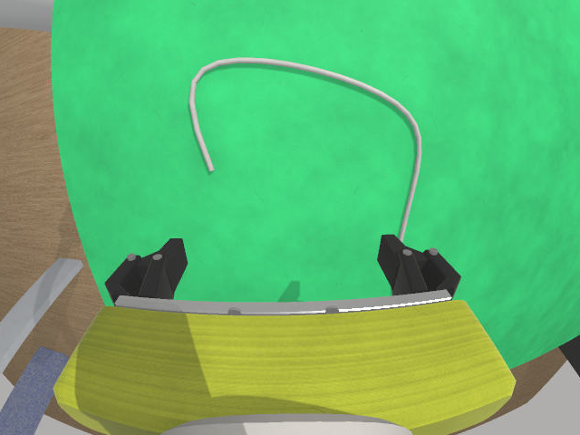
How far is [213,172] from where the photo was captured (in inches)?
7.82

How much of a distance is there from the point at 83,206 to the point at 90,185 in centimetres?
2.4

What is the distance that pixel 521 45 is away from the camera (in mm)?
156

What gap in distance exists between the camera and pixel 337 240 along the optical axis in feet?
0.752

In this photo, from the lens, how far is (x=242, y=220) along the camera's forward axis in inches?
8.54

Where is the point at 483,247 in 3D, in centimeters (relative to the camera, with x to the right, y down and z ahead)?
(20.6, 3.2, 24.5)

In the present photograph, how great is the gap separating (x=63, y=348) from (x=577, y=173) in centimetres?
279.4

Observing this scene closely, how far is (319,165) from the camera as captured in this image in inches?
7.90

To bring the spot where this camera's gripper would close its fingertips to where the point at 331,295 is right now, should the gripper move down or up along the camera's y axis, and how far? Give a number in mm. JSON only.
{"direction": "down", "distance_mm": 57}

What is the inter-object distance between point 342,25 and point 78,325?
212.1 centimetres

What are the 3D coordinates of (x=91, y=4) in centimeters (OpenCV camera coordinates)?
(-15.2, -16.7, 12.9)

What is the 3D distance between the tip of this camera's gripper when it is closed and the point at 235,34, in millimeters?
145

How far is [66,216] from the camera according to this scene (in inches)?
41.81

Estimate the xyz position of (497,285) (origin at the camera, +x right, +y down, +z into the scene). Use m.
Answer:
(0.262, 0.085, 0.273)

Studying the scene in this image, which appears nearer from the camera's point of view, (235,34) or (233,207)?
(235,34)

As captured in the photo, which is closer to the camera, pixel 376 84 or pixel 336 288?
pixel 376 84

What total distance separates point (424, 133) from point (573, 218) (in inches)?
11.78

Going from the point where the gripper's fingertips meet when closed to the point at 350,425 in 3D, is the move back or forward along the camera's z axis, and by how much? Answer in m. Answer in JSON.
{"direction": "back", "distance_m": 0.109}

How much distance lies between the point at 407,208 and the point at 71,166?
0.291 m

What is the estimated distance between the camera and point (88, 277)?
1225 millimetres

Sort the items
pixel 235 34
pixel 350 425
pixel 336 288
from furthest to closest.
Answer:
pixel 336 288, pixel 235 34, pixel 350 425

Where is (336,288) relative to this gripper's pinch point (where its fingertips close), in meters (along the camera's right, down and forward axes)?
(0.048, 0.049, 0.105)

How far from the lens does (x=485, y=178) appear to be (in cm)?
21.1

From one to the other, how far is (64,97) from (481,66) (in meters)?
0.345

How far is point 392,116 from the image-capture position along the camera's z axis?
0.612 feet

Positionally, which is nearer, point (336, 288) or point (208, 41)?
point (208, 41)

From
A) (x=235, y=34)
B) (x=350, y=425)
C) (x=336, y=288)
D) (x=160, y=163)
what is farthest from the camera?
(x=336, y=288)
